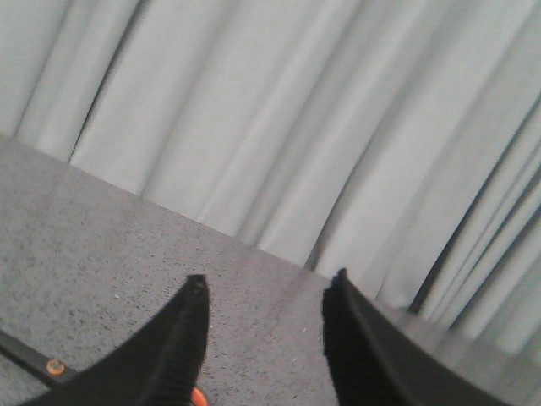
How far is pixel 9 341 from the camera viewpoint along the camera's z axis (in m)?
0.27

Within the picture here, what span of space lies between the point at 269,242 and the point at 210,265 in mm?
158

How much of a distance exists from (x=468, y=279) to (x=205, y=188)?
51.9 cm

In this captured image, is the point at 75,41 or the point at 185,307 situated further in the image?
the point at 75,41

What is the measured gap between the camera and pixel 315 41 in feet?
1.94

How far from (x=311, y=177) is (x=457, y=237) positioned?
1.037 feet

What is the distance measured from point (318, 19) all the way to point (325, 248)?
0.37m

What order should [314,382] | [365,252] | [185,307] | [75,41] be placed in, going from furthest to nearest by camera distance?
[365,252], [75,41], [314,382], [185,307]

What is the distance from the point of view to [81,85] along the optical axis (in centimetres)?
55.0

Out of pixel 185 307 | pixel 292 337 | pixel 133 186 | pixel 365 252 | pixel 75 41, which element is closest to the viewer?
pixel 185 307

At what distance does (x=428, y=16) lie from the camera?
2.052ft

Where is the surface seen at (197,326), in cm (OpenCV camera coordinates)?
(-1.6, 3.1, 9.2)

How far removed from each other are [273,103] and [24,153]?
33.2cm

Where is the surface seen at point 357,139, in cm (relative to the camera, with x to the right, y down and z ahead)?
(13.7, -7.3, 65.5)

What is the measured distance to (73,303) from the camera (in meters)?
0.34

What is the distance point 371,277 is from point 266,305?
0.28m

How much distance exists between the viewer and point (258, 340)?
1.438 ft

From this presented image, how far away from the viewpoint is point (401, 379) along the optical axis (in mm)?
69

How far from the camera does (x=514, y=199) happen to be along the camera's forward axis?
73.1cm

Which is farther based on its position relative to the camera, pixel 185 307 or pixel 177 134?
pixel 177 134

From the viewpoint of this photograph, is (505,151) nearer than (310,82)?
No

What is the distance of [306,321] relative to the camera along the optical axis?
0.54 m

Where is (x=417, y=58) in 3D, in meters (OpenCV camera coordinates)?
(0.226, -0.197, 0.648)
